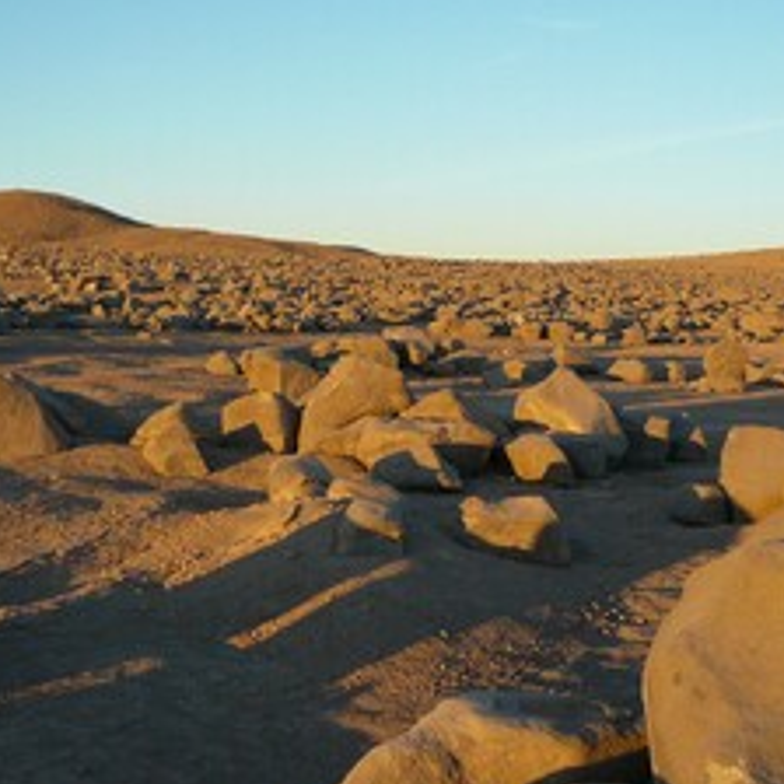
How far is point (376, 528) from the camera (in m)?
5.566
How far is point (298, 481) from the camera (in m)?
6.695
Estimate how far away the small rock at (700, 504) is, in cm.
680.1
